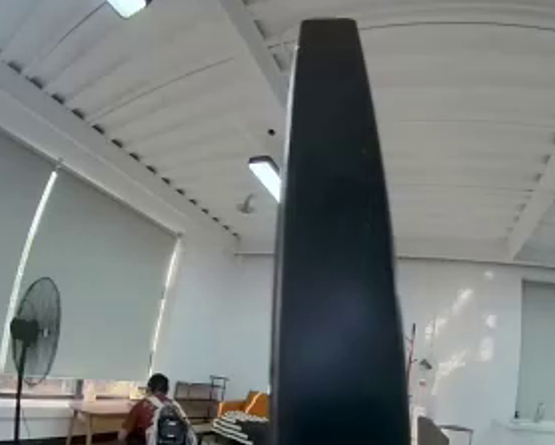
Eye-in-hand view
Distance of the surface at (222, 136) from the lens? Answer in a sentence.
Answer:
Relative to the camera, the surface at (222, 136) sits at a depth of 2.89 m.
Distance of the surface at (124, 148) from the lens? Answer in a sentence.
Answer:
Relative to the camera, the surface at (124, 148) sits at a depth of 3.28 m.
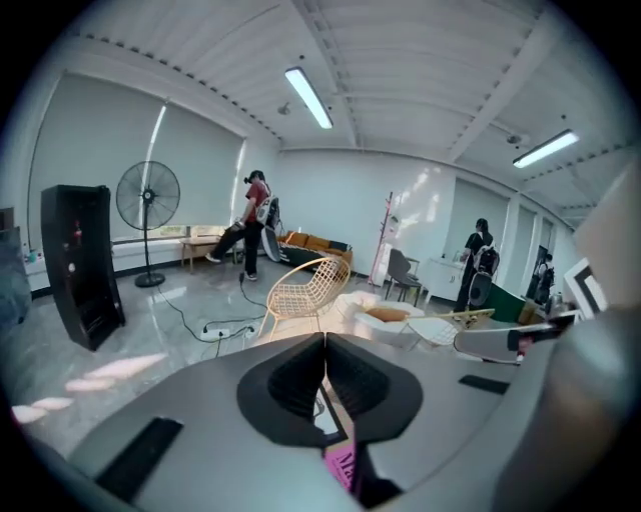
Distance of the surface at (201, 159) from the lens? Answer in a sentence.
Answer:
Relative to the camera, the surface at (201, 159) sits at a depth of 2.02 m.
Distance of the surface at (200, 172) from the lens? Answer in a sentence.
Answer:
Relative to the camera, the surface at (200, 172) sits at a depth of 2.11 m.
